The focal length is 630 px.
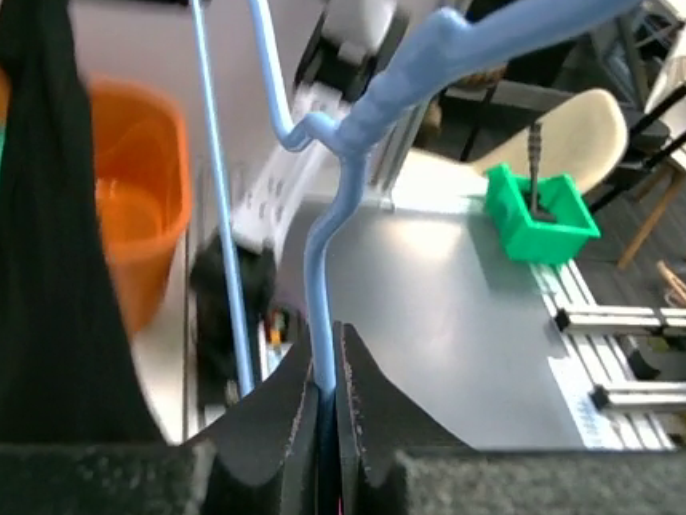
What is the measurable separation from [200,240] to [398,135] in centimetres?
33.2

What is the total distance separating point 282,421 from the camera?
88 mm

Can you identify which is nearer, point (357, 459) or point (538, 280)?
point (357, 459)

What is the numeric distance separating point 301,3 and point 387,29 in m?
0.174

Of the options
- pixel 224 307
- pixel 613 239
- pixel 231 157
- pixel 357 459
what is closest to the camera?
pixel 357 459

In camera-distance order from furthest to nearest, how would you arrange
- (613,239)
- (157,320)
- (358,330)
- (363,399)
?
1. (613,239)
2. (358,330)
3. (157,320)
4. (363,399)

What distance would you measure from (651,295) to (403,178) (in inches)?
68.14

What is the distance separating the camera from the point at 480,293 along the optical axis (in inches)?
35.26

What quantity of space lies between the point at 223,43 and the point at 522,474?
83.9 centimetres

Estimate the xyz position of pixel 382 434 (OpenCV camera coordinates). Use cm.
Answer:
(0.5, 2.3, 8.3)

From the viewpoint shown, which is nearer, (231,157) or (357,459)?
(357,459)

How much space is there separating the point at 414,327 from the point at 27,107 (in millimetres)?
585

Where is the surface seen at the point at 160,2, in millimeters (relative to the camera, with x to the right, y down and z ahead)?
(-110, -153, 375)

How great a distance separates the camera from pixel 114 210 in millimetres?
787

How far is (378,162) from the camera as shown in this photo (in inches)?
38.62

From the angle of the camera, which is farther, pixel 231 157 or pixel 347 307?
pixel 231 157

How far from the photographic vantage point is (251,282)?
0.616m

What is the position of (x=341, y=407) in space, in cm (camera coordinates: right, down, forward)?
(0.0, 2.3, 9.4)

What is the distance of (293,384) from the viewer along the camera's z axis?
10.3 centimetres

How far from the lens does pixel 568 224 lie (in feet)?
3.200

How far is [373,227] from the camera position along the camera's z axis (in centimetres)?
93.4

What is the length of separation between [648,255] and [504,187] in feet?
6.050

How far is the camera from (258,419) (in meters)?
0.088
